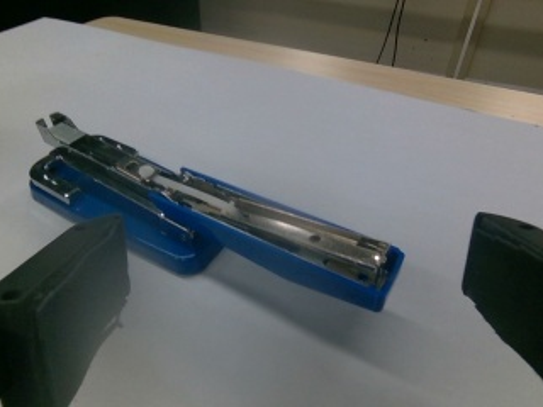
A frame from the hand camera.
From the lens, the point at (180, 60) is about 0.370 metres away.
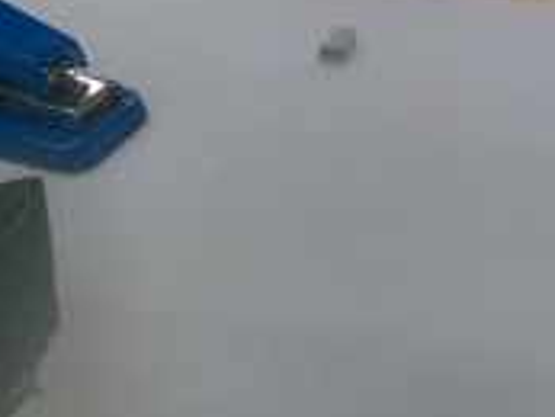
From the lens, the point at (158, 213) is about 0.240 metres away.
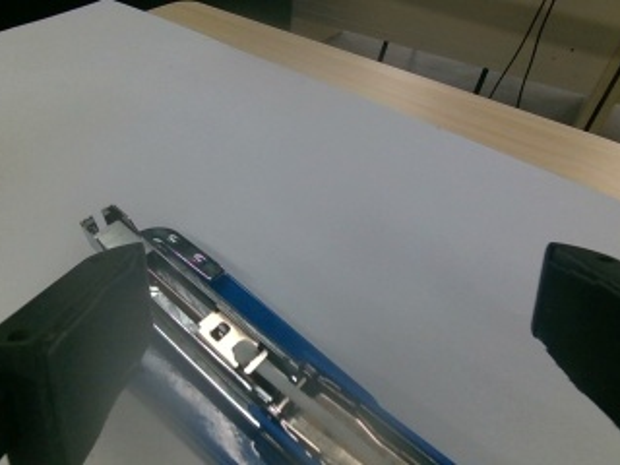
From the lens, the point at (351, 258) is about 0.201 metres away.
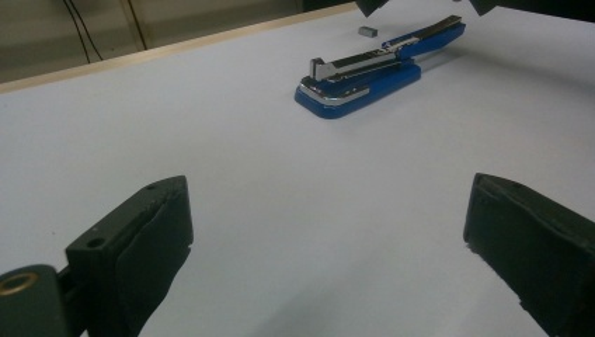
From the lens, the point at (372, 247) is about 0.169 metres away.
